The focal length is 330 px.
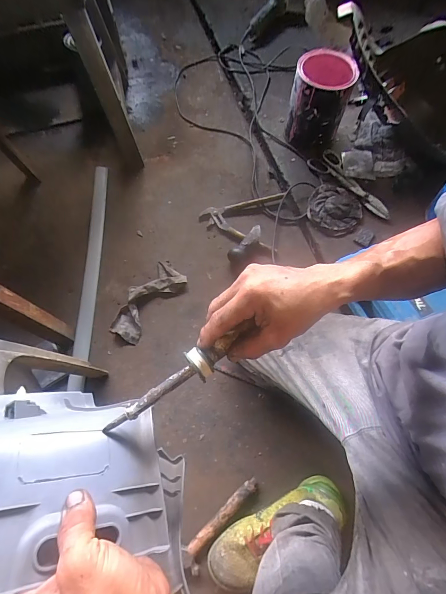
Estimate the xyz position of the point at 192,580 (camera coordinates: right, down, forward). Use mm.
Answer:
(-56, 521, 600)

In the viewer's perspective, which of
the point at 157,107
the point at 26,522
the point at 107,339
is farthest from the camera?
the point at 157,107

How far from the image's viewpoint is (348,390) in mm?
479

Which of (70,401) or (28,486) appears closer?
(28,486)

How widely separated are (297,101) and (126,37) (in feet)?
2.54

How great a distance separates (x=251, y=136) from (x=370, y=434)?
0.91 metres

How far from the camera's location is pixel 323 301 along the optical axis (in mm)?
302

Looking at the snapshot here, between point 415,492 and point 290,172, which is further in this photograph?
point 290,172

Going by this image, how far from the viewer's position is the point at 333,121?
0.88 m

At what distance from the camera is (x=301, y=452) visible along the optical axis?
0.68 m

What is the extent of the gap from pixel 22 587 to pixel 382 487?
1.200ft

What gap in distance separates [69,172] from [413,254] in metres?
0.94

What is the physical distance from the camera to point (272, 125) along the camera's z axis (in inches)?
39.91

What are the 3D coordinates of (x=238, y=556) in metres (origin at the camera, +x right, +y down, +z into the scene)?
(0.027, 0.455, 0.573)

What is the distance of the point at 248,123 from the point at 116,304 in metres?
0.71

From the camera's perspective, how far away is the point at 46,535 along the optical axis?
9.02 inches

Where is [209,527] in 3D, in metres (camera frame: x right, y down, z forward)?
(-0.025, 0.443, 0.627)

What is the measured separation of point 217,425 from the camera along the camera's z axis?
70.9cm

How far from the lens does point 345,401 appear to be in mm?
472

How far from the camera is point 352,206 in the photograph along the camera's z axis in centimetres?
89.4

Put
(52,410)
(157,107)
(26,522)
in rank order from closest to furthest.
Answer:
(26,522) < (52,410) < (157,107)

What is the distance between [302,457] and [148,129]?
1018mm

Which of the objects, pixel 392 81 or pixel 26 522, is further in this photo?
pixel 392 81
